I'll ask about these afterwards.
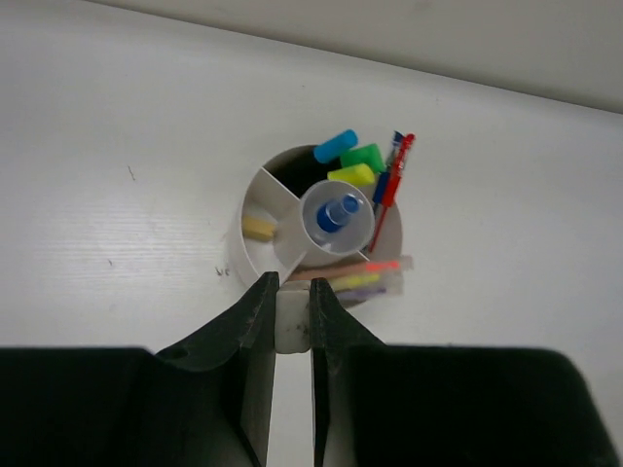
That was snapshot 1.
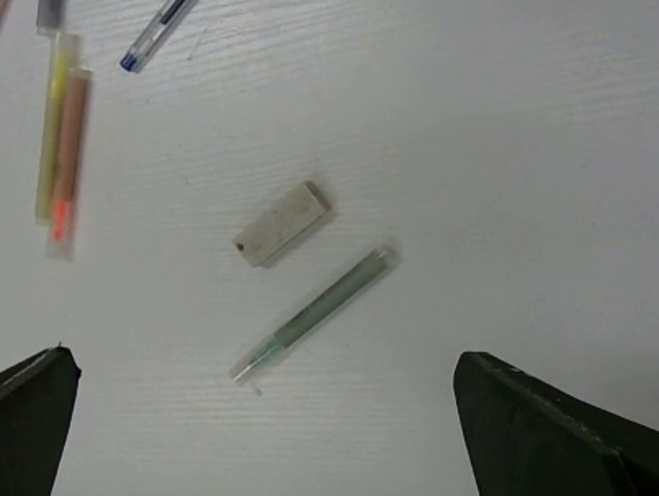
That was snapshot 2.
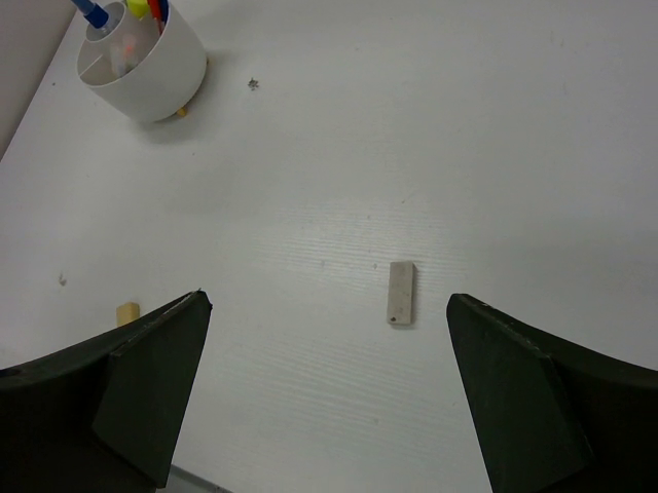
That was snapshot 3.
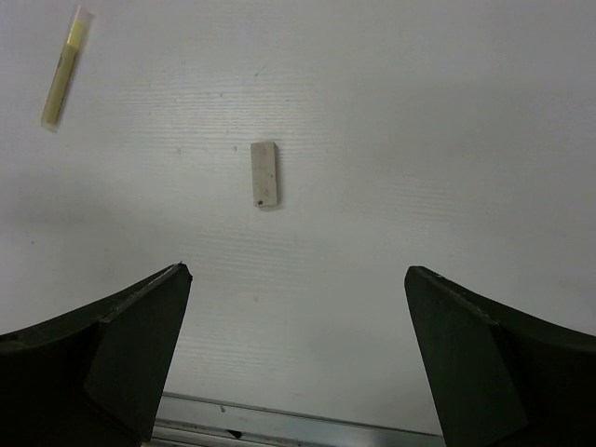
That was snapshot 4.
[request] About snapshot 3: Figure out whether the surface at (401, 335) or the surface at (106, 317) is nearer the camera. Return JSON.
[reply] {"value": "surface at (401, 335)"}
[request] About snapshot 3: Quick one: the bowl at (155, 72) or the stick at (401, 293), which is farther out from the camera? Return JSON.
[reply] {"value": "bowl"}
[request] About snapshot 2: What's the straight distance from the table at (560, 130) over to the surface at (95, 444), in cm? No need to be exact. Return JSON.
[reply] {"value_cm": 34}
